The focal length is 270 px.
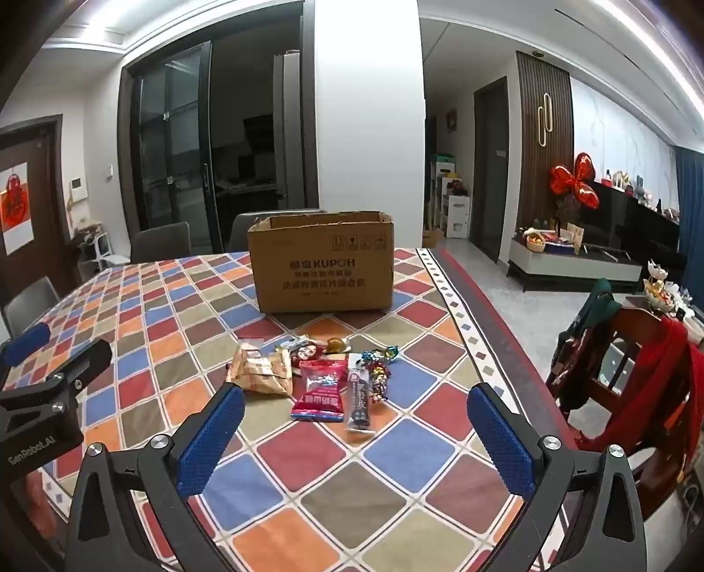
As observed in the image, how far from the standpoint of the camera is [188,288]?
0.580 metres

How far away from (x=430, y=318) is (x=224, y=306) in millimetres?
389

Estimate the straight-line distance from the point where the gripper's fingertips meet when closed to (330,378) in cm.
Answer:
17.7

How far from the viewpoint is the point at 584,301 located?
6.118 ft

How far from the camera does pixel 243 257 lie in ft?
2.484

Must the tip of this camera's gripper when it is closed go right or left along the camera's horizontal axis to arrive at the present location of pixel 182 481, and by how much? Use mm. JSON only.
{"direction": "left", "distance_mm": 50}

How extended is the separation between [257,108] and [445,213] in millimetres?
2812

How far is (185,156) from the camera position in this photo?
4.462 ft

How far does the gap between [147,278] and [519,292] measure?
2497 millimetres

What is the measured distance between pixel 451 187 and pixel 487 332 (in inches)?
140.61

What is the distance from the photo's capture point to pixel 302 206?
1555 millimetres

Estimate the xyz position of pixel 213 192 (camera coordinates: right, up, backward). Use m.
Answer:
(-0.929, 0.723, -1.484)

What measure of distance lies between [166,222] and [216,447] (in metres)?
2.124

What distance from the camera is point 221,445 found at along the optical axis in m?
0.081

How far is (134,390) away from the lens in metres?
0.281

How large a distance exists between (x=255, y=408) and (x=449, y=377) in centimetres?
23.5

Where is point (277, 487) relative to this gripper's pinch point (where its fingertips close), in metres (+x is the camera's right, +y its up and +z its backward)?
(-0.072, -0.130, -0.067)

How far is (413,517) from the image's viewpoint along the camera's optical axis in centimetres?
16.9

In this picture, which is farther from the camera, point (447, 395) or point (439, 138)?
point (439, 138)

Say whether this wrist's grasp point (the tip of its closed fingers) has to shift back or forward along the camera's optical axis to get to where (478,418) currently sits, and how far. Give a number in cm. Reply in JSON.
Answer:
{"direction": "back", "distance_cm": 3.3}

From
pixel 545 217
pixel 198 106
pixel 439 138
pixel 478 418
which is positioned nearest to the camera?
pixel 478 418

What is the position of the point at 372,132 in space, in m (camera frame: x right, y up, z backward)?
(0.085, 0.906, -1.238)

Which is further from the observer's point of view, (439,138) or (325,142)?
(439,138)

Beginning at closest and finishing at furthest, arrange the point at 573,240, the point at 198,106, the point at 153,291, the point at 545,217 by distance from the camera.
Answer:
1. the point at 153,291
2. the point at 198,106
3. the point at 573,240
4. the point at 545,217

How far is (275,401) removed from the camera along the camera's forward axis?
0.953 ft

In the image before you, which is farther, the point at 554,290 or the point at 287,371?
the point at 554,290

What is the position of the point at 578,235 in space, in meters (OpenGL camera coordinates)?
(2.041, 0.620, -1.813)
